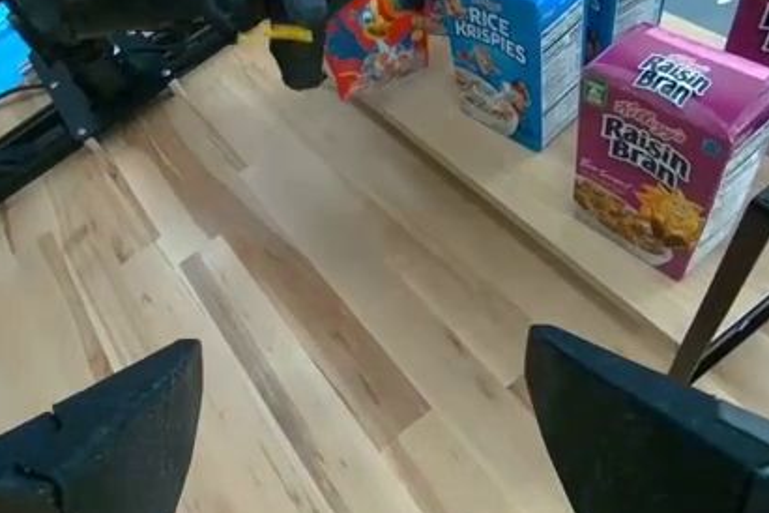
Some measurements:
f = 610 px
**Question:** What's the horizontal direction, as seen in this image, that the Raisin Bran box at (681, 103) should be moved to line up with the gripper?
**Answer:** Left.

**Question:** Which is it for the red cereal box at (375, 29) to reach the Raisin Bran box at (681, 103): farther from the camera, or closer to it?
**Answer:** Closer.

**Question:** Tell me: left or right, which way does the red cereal box at (375, 29) have to move in this photo to be in line with the gripper?
**Answer:** Left.

**Question:** Which vertical direction in the image takes the gripper toward the red cereal box at (375, 29), down or up?
**Answer:** Up.

**Question:** The gripper should steer clear of the Raisin Bran box at (681, 103). Does that mean moving down or up in the image?
**Answer:** Down.

